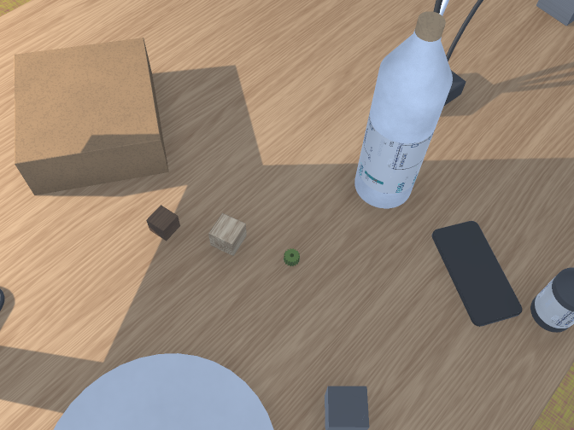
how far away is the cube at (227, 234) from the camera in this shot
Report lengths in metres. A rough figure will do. 0.78 m
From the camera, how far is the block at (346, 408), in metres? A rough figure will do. 0.66 m
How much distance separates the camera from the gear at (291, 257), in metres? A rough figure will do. 0.79 m
